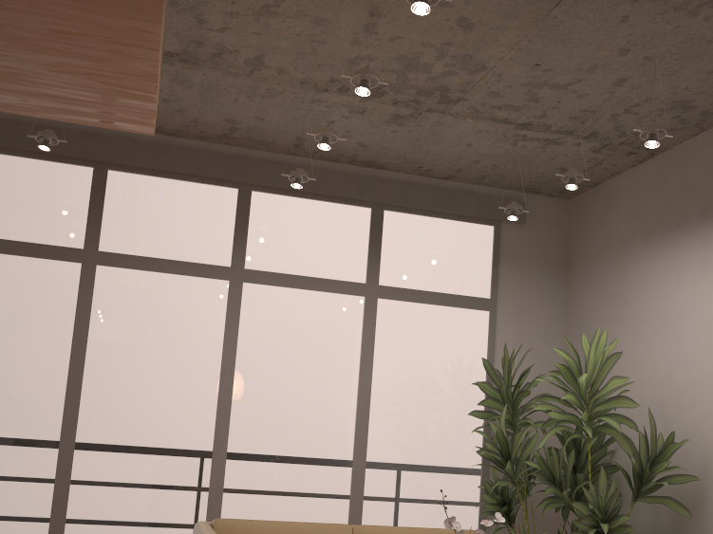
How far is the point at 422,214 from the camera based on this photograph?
655cm

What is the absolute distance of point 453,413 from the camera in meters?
6.33

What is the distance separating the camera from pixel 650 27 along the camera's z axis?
161 inches

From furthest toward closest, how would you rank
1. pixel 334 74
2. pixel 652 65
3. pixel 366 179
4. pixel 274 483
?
pixel 366 179 → pixel 274 483 → pixel 334 74 → pixel 652 65

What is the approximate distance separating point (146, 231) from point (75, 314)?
2.49 feet

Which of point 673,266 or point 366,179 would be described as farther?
point 366,179

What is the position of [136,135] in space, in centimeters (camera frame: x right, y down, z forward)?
(-158, -94, 610)

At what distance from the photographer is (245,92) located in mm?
5261

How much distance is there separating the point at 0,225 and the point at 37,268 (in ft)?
1.25

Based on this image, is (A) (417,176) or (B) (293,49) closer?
(B) (293,49)

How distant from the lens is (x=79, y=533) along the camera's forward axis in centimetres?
552

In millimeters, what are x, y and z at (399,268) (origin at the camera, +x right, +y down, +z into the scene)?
(327, 17, 6426)

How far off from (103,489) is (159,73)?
341cm

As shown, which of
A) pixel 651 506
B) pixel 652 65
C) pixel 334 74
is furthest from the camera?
pixel 651 506

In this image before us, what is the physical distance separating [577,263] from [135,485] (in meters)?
3.73

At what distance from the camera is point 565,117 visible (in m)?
5.24

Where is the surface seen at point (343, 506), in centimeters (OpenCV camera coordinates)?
(-10, 174, 599)

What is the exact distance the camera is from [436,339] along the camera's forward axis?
21.0ft

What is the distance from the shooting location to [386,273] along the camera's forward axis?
21.0ft

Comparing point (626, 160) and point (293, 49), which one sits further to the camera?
point (626, 160)

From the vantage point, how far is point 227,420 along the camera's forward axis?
19.3ft

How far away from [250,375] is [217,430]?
0.45m

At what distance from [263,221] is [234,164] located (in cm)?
46
